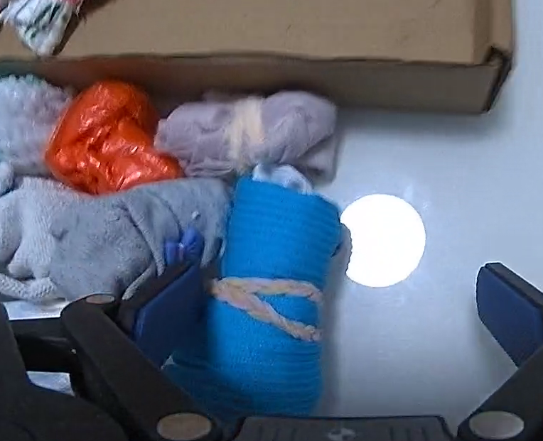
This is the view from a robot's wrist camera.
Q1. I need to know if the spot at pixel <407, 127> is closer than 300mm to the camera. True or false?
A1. True

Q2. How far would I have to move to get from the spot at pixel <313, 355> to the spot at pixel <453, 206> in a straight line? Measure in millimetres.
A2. 69mm

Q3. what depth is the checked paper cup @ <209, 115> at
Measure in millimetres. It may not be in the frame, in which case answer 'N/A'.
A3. N/A

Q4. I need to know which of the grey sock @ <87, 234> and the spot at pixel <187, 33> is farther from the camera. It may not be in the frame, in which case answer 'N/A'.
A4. The spot at pixel <187, 33>

